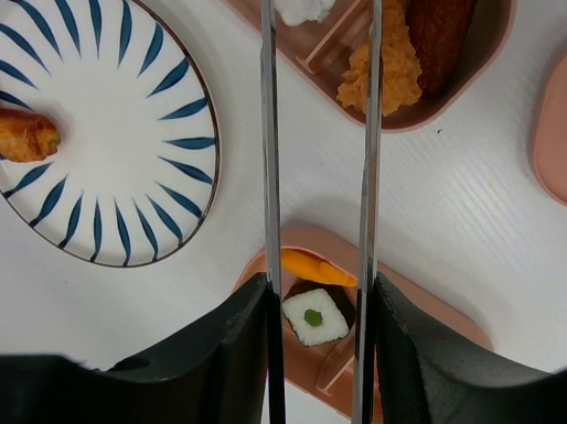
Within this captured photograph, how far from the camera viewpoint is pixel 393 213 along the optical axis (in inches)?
11.18

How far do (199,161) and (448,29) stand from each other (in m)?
0.178

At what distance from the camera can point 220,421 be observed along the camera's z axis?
0.076 metres

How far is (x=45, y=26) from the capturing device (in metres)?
0.308

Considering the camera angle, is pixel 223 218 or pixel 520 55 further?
pixel 223 218

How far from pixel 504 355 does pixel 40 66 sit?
1.279 feet

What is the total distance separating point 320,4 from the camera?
0.795ft

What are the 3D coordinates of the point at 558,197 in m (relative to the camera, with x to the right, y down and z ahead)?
(0.163, -0.009, 0.242)

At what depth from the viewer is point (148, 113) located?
30.7 centimetres

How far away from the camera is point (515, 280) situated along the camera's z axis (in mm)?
274

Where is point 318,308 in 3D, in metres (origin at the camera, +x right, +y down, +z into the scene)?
(0.024, 0.067, 0.294)

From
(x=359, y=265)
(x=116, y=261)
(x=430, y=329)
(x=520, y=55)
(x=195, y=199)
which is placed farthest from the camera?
(x=116, y=261)

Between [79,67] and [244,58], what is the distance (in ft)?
0.393

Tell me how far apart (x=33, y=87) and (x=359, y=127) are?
238 millimetres

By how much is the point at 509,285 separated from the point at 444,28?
170mm

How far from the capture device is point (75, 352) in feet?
1.399

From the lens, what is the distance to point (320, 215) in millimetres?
301

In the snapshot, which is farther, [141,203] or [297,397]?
[297,397]

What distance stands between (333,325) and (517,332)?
129 millimetres

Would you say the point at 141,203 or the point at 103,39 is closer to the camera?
the point at 103,39

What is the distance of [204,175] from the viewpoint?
0.307m

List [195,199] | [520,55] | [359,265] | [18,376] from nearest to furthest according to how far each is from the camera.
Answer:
[18,376] < [520,55] < [359,265] < [195,199]

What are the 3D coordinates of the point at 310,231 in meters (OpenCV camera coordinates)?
(0.019, 0.014, 0.294)
